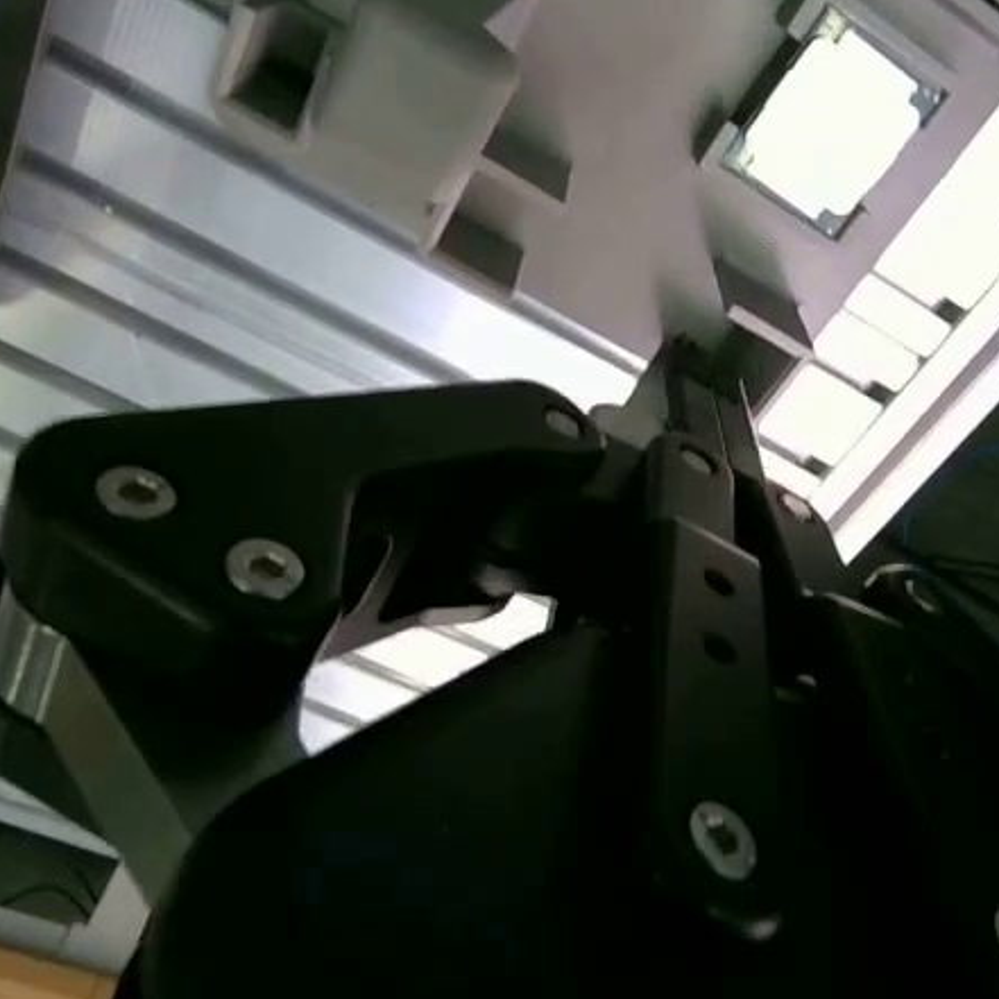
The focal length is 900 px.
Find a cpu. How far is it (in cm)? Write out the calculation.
Position in the image: (830, 127)
Edges: (777, 84), (888, 167)
Span in the image = sqrt((888 - 777)^2 + (167 - 84)^2) = 139 px
Actual span ≈ 4.4 cm
Depth = focal length * actual span / span in the image = 900 * 4.4 / 139 = 28.5 cm
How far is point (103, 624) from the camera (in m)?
0.073
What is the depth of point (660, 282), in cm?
31.6
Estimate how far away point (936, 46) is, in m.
0.274
